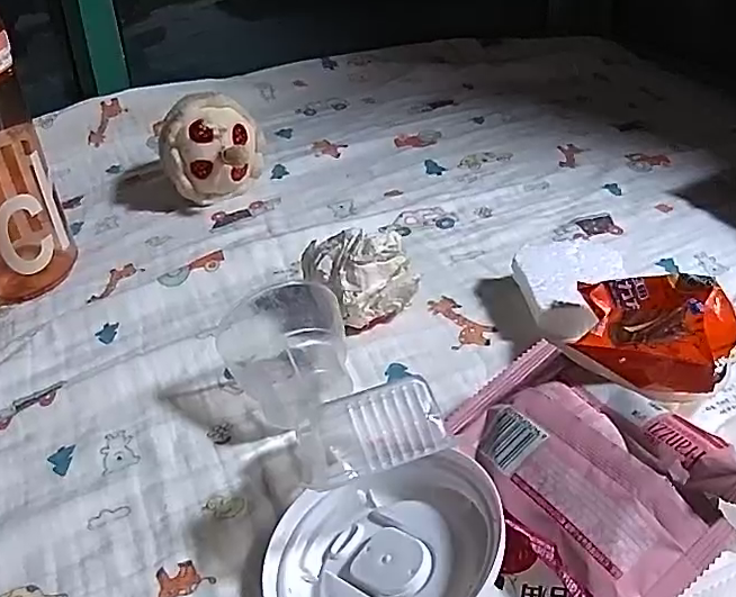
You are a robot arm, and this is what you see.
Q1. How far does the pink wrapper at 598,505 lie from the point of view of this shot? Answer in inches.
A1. 8.5in

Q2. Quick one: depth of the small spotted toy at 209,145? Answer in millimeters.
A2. 508mm

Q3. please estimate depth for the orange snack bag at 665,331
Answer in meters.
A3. 0.274m

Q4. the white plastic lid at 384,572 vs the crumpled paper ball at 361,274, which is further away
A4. the crumpled paper ball

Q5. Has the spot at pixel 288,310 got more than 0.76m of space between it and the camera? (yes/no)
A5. no

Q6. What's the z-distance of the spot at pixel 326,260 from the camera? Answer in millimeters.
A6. 374mm

